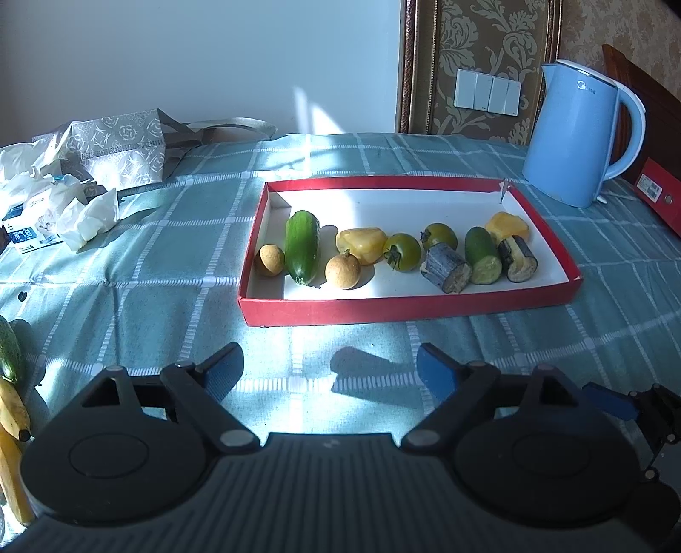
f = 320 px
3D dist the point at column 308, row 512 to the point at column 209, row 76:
77.2 cm
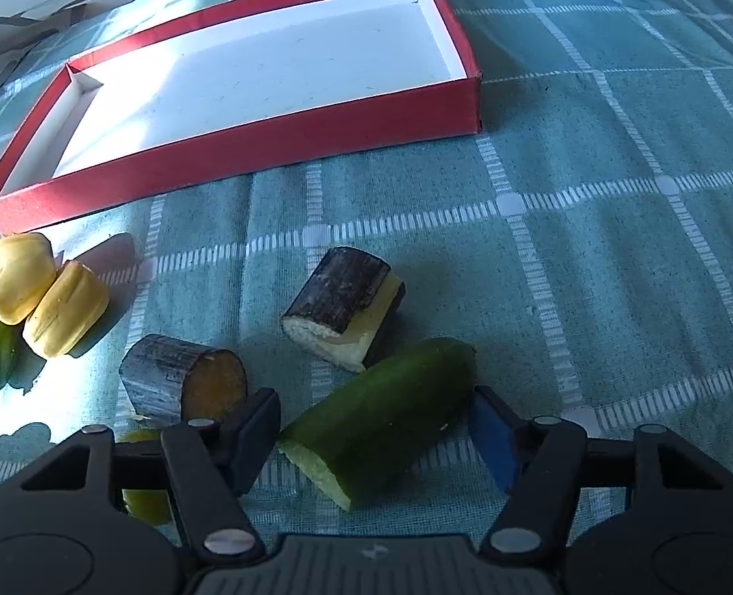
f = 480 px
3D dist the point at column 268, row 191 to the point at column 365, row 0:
20.5 cm
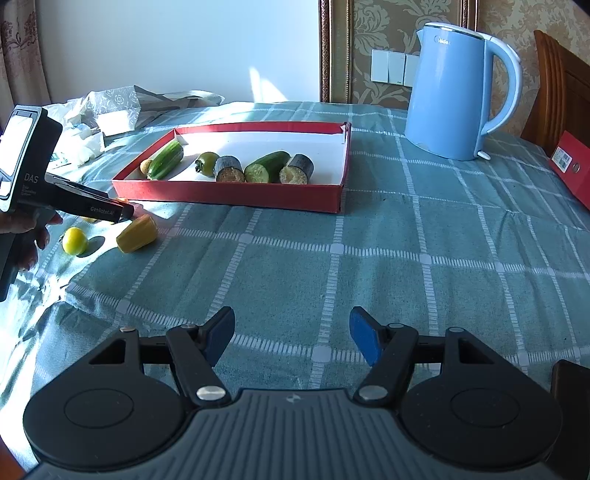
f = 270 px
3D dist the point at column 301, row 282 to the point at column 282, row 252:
3.9 cm
